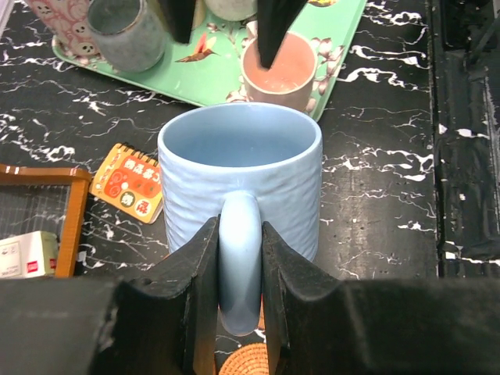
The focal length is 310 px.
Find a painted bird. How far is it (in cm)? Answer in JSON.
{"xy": [204, 51], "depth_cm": 46.9}
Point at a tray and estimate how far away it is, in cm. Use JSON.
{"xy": [201, 78], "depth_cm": 45.6}
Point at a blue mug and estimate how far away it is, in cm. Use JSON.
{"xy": [230, 155], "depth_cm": 21.6}
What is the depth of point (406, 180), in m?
0.390
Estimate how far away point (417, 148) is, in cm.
40.0
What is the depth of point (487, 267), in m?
0.354
